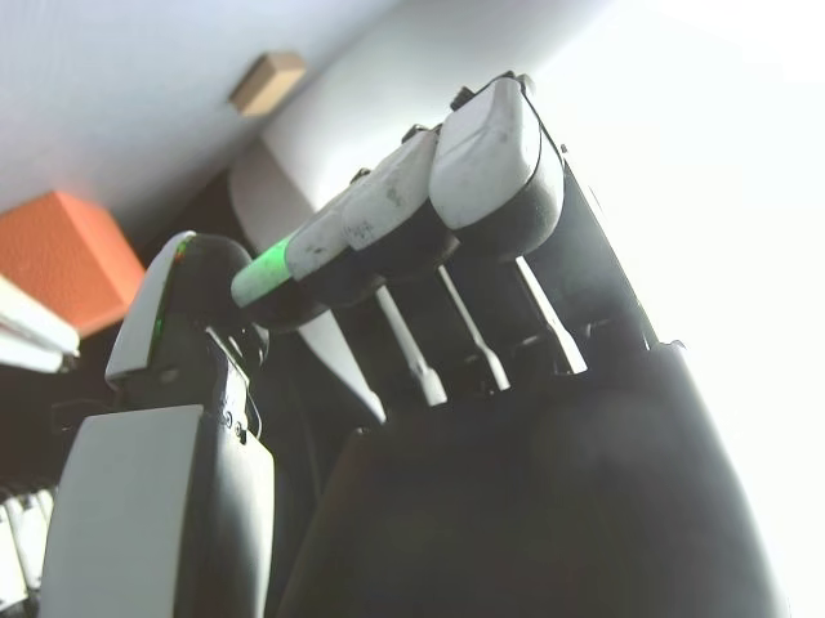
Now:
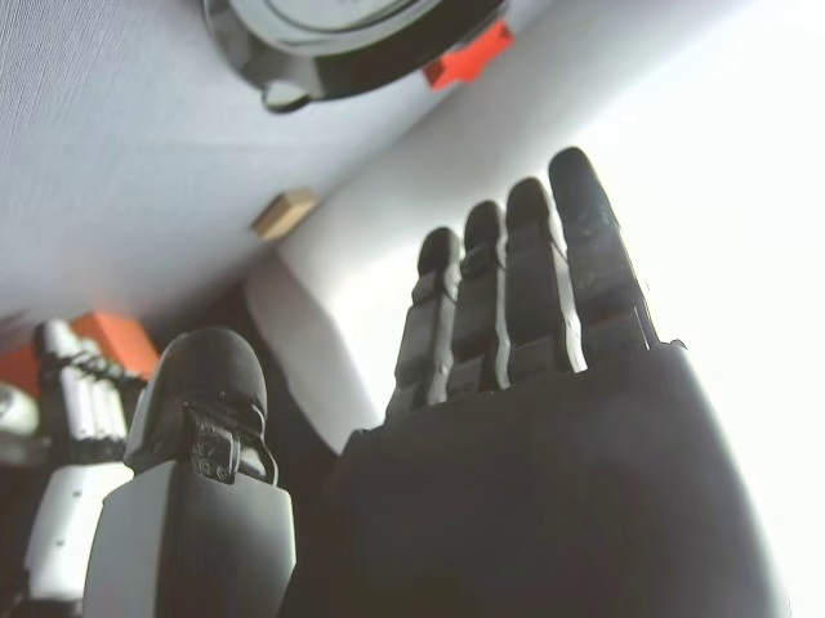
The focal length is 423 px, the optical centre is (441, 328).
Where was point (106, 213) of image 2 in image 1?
[48, 54]
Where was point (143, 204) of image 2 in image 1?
[94, 47]
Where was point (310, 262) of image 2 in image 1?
[299, 150]
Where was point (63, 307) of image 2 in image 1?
[18, 181]
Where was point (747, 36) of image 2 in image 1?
out of view
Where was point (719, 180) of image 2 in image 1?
[784, 68]
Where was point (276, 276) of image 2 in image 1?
[262, 167]
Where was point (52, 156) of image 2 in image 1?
out of view
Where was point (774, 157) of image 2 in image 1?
out of view
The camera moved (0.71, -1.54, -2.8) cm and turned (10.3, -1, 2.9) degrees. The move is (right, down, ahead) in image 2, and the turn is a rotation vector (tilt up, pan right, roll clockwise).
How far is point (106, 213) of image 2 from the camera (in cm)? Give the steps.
Same point in image 1: (48, 54)
Lens distortion: too large to triangulate
Estimated depth ≈ 23.5 cm
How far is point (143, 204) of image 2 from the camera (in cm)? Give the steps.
Same point in image 1: (94, 47)
Lens distortion: too large to triangulate
Estimated depth ≈ 24.8 cm
